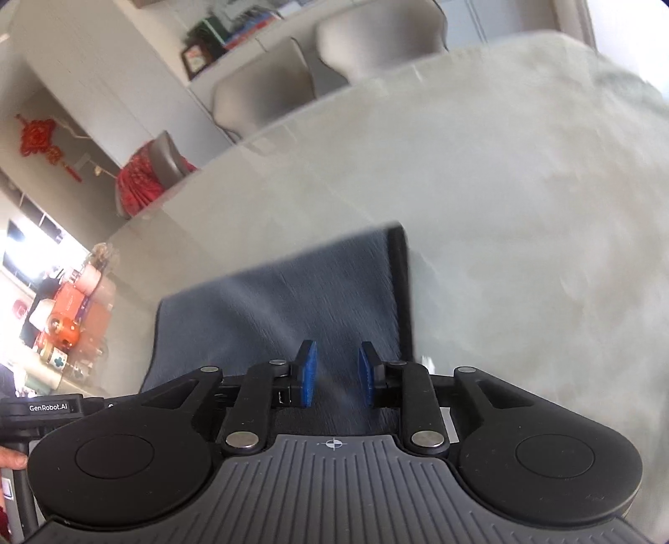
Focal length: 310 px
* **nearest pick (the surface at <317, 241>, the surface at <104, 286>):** surface at <317, 241>
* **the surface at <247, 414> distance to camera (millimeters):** 66
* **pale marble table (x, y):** <523, 209>
